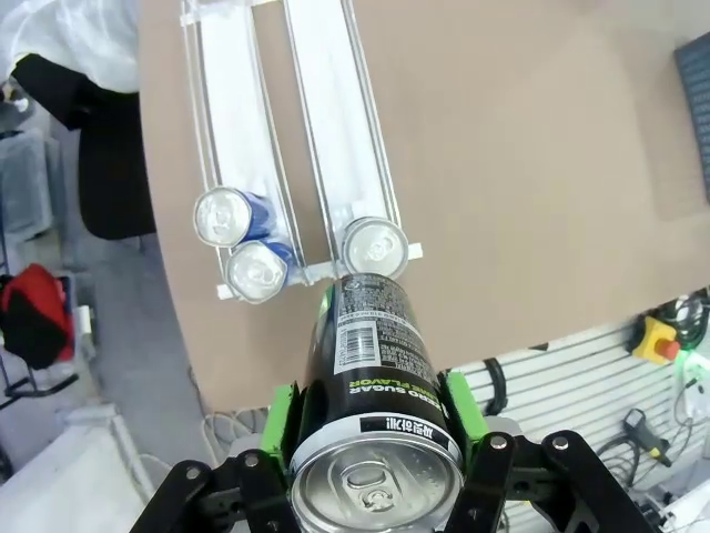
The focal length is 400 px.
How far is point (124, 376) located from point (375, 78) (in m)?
1.487

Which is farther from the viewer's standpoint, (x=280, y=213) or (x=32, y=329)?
(x=32, y=329)

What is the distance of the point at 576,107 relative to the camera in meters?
0.462

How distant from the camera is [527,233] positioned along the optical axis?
1.581ft

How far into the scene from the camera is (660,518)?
1.957ft

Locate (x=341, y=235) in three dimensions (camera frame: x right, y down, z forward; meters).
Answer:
(-0.018, -0.044, 0.467)

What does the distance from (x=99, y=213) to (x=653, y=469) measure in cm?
156.0

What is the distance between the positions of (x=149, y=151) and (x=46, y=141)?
1.233 metres

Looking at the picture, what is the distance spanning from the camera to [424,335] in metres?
0.494

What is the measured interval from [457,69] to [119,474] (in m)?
1.783

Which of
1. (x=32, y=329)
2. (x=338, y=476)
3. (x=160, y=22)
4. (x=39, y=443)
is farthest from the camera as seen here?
(x=39, y=443)

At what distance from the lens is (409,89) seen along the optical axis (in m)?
0.453

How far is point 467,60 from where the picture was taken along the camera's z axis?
0.450 m

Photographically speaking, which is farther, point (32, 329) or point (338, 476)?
point (32, 329)

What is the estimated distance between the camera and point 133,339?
4.520 feet

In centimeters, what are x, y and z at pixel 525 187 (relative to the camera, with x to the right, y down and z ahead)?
(21.5, -11.0, 47.4)

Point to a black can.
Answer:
(373, 366)

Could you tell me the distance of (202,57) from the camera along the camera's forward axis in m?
0.433
